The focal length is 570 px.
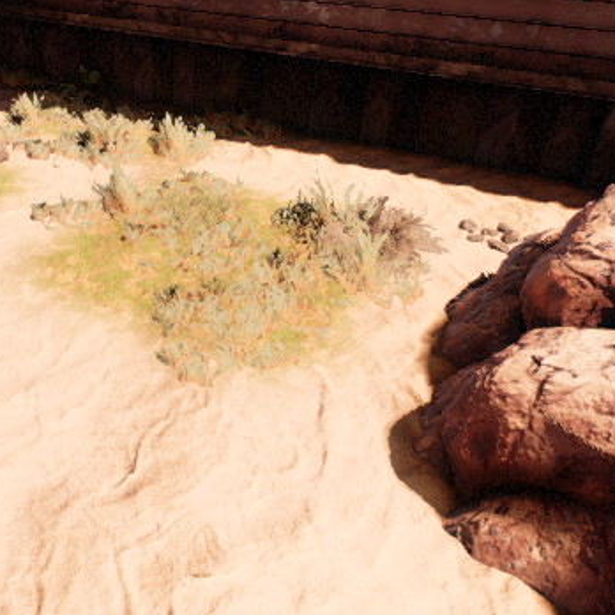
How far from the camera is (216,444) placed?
252cm

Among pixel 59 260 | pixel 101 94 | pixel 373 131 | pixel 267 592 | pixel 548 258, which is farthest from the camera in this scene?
pixel 101 94

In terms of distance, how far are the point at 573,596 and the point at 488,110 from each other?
4.44 metres

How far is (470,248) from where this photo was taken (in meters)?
4.29

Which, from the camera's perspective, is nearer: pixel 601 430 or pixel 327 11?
pixel 601 430

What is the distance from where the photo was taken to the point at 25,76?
6.71 meters

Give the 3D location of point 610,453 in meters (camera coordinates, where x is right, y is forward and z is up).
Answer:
(0.96, 2.10, -0.45)

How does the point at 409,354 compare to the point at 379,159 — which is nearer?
the point at 409,354

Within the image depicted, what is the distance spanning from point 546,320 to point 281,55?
4.28 meters

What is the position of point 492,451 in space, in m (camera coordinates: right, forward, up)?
(0.65, 2.30, -0.51)

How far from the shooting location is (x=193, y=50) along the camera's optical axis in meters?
6.02

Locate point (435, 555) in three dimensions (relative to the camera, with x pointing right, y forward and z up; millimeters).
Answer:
(436, 2280, -876)

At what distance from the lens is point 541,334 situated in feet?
8.63

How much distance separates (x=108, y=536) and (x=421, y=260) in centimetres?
277

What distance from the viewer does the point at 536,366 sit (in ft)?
7.64

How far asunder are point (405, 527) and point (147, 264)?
84.4 inches

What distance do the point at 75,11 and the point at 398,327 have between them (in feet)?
18.3

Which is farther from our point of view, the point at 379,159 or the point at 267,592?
the point at 379,159

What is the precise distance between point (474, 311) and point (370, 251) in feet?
2.21

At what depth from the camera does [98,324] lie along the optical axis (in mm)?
3011

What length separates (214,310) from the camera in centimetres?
310

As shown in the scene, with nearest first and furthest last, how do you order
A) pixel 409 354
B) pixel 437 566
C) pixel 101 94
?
pixel 437 566
pixel 409 354
pixel 101 94

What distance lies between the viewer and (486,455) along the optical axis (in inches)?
91.7
